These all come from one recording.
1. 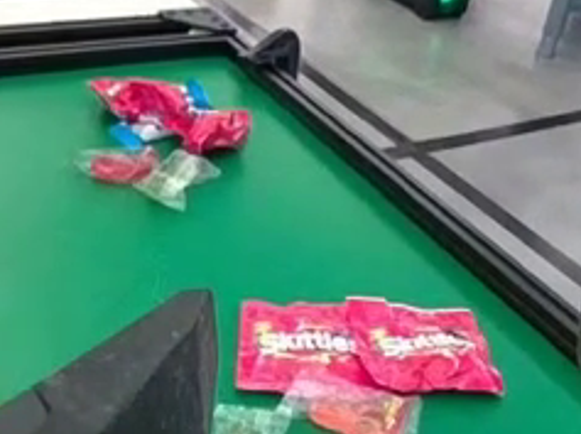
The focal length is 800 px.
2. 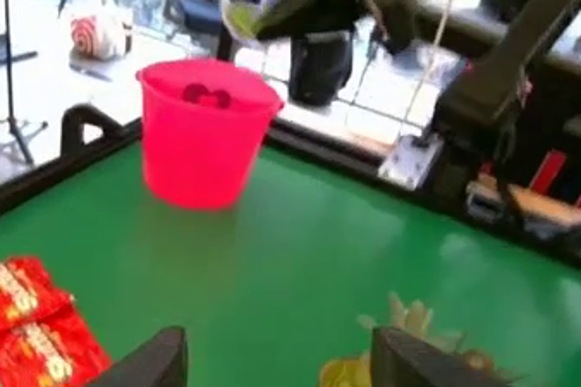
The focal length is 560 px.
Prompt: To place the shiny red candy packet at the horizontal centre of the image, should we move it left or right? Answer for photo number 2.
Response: right

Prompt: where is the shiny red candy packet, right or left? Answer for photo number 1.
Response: right

